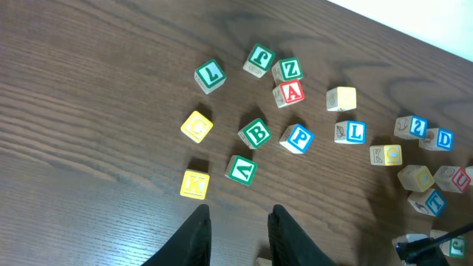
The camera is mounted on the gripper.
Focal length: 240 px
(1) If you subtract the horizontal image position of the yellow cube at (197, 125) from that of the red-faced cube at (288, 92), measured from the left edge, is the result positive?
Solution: yes
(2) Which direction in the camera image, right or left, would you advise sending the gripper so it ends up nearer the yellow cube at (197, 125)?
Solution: left
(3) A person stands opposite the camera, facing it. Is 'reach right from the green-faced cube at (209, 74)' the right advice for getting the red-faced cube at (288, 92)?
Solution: no
